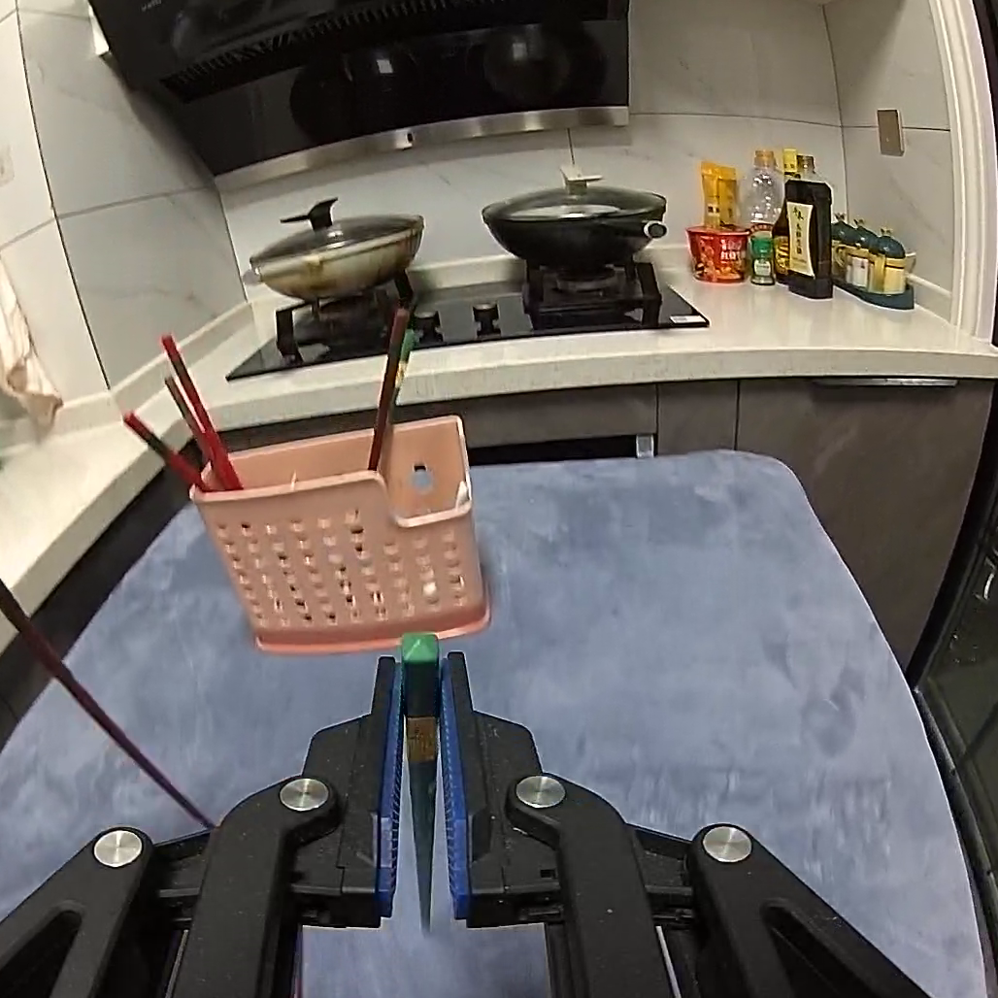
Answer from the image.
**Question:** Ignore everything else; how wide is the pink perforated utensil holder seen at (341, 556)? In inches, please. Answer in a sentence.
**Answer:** Measured across, the pink perforated utensil holder seen at (341, 556) comes to 7.0 inches.

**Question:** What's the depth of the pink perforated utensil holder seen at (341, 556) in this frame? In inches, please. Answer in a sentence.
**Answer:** The z-distance from the camera to the pink perforated utensil holder seen at (341, 556) is 15.8 inches.

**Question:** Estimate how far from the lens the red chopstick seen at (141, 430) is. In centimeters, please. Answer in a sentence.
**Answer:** The red chopstick seen at (141, 430) lies at roughly 33.5 centimeters from the camera.

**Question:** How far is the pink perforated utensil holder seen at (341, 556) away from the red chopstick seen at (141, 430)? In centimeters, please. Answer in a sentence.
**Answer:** As the crow flies, the pink perforated utensil holder seen at (341, 556) to the red chopstick seen at (141, 430) is 15.5 centimeters.

